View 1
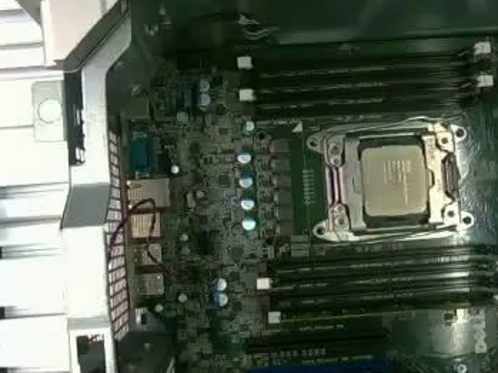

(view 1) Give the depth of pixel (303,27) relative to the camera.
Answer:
33.9 cm
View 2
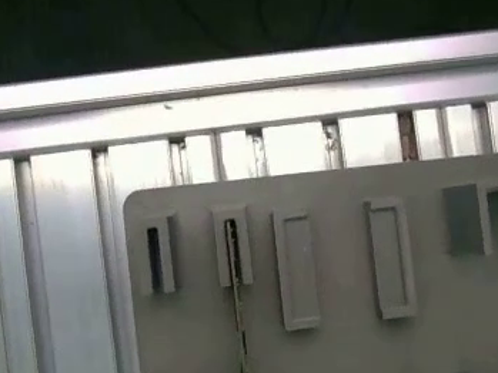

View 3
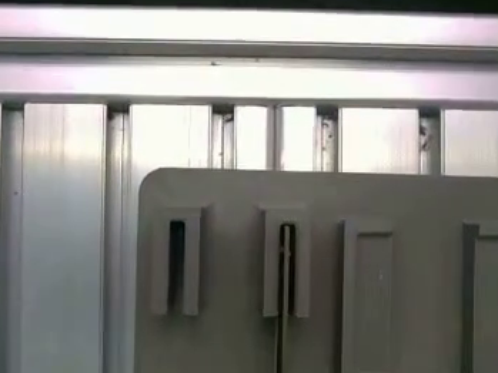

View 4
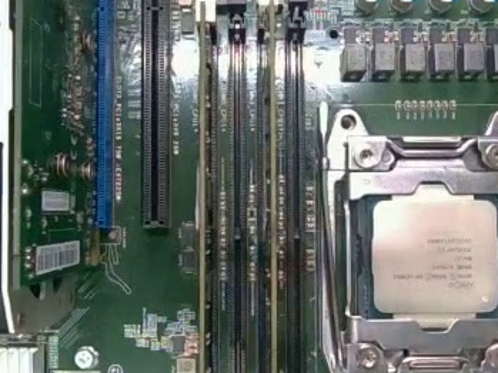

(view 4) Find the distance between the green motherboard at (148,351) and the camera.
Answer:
19.7 cm
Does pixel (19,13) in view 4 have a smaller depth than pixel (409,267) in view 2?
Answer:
yes
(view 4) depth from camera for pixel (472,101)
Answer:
20.3 cm
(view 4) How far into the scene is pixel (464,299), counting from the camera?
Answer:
19.2 cm
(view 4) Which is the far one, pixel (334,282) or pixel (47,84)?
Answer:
pixel (334,282)
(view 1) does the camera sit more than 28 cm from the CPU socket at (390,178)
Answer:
yes
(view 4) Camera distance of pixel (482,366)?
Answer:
19.2 cm
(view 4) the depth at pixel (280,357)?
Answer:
19.5 cm
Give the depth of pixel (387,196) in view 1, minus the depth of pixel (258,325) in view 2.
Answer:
7.3 cm
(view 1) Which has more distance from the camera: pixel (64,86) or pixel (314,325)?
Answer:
pixel (314,325)
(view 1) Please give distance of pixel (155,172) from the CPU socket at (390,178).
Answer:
14.6 cm
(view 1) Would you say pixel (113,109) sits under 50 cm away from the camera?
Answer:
yes
